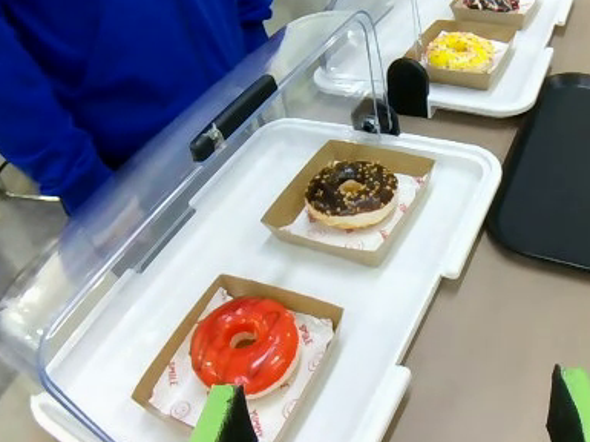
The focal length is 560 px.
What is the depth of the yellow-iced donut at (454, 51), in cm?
78.2
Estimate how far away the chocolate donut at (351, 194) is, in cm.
56.6
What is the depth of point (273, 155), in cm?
66.6
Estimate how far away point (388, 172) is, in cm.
57.8
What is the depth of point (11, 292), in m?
0.301
